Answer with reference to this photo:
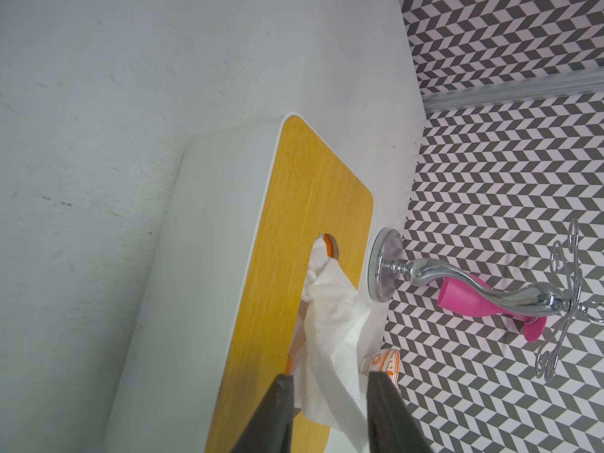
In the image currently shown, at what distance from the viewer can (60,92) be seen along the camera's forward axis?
143 mm

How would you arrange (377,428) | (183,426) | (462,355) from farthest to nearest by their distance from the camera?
1. (462,355)
2. (183,426)
3. (377,428)

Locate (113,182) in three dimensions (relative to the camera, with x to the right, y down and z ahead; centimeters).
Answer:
(-11.6, -2.5, 16.3)

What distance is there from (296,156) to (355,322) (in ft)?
0.288

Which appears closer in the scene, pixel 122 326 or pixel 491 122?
pixel 122 326

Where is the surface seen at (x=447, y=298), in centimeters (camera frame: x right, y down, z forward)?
(27.7, 12.7, 46.3)

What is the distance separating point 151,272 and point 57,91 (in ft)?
0.346

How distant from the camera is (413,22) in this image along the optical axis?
529 mm

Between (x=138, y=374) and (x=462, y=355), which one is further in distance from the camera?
(x=462, y=355)

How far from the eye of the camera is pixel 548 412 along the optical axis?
410 millimetres

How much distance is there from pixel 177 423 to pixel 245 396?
0.034 meters

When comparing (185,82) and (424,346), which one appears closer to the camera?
(185,82)

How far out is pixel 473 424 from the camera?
0.462 m

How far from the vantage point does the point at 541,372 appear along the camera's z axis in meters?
0.423

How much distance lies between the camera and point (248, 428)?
6.3 cm

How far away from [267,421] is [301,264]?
0.087 metres

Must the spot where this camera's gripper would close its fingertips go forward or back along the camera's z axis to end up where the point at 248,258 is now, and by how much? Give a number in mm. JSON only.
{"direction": "forward", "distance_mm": 24}

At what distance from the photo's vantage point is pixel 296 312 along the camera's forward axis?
0.149m

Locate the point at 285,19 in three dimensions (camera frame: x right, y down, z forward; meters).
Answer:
(-0.016, -0.200, 0.271)

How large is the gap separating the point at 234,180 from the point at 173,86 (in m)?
0.101

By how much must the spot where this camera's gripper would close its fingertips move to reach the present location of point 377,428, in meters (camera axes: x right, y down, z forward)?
(0.018, 0.004, -0.019)

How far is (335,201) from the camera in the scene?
0.171 m

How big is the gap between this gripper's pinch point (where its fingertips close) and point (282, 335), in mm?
50

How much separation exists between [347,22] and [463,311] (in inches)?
19.50

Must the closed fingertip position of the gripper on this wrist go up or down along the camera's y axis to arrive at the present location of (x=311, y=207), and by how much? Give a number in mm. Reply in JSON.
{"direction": "up", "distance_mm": 64}

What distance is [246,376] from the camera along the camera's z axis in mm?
122

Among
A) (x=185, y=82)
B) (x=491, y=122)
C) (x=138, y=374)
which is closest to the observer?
(x=138, y=374)
